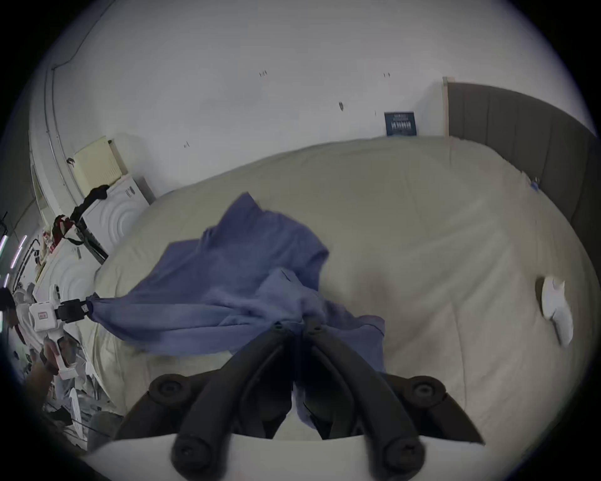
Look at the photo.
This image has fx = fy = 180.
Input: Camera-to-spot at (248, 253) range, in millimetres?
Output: 299mm.
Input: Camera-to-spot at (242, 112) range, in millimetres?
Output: 775mm.
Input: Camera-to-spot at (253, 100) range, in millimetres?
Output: 730mm.
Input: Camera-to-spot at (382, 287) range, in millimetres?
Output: 208mm.
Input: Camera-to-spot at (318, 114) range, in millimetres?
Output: 762mm.
